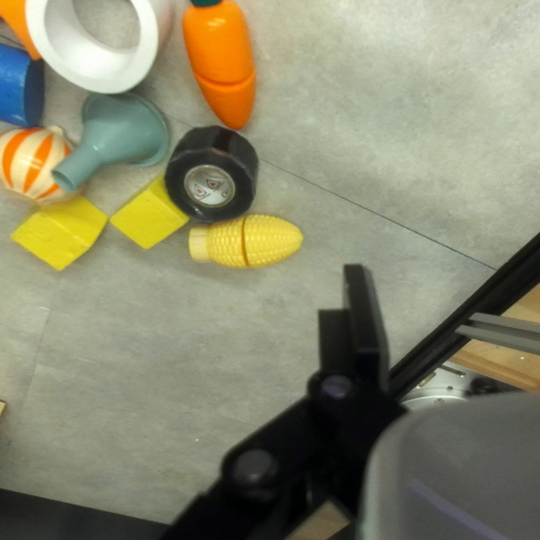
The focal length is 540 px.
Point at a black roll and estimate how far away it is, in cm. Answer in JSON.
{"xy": [229, 149], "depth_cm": 32.5}
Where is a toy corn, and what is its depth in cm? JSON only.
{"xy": [247, 241], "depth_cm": 36.7}
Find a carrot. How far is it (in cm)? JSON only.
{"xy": [220, 59], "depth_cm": 28.2}
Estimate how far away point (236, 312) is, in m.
0.47
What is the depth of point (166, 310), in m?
0.47
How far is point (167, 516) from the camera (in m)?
0.78
